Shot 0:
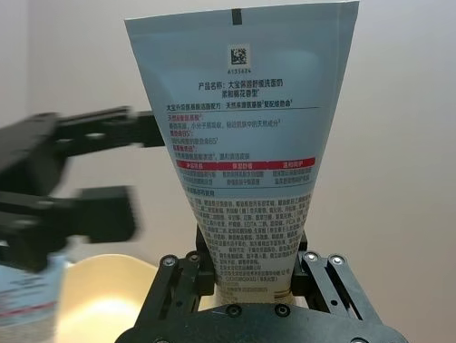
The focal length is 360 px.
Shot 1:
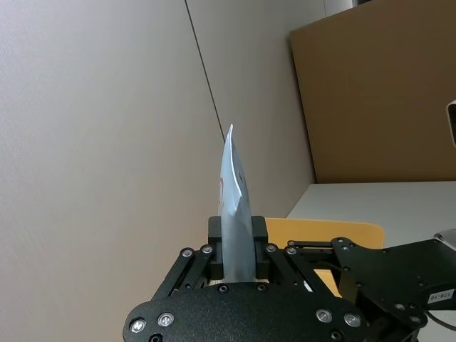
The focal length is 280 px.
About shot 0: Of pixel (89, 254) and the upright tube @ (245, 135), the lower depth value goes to the upright tube @ (245, 135).
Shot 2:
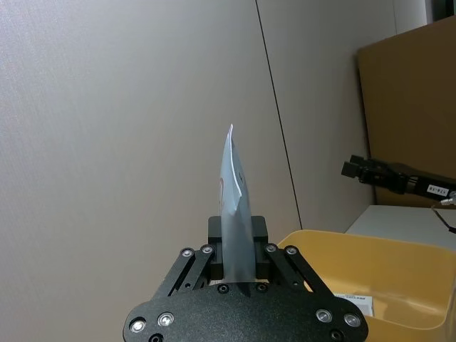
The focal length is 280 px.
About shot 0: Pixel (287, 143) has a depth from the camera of 10.6 cm.
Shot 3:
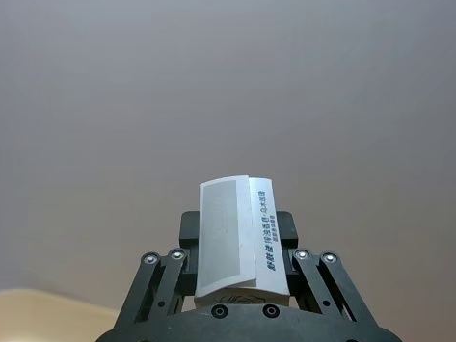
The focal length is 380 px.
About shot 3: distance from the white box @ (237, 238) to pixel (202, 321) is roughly 3.8 cm
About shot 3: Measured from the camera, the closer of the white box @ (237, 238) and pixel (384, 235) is the white box @ (237, 238).
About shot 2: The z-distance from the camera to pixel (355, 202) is 86.7 cm.
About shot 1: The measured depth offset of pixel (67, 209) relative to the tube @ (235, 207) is 17.8 cm.
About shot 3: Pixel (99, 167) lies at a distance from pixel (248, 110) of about 20.6 cm.
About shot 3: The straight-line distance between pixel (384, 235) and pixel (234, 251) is 27.0 cm.
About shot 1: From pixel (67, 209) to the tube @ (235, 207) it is 26.9 cm.
